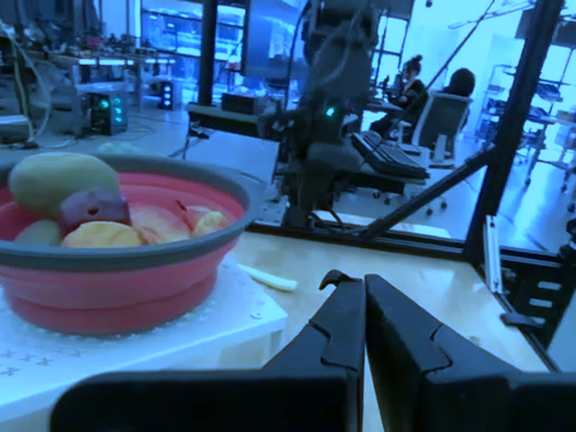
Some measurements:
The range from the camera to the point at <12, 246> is 0.199 m.
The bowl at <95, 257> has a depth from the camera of 0.201 m.
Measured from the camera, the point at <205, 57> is 1.257 m away.
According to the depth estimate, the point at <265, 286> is 0.601 m from the camera.
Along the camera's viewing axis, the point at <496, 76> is 4.543 m out.
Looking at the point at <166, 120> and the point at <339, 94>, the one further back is the point at <166, 120>.
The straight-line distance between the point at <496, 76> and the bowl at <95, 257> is 5.376 m.
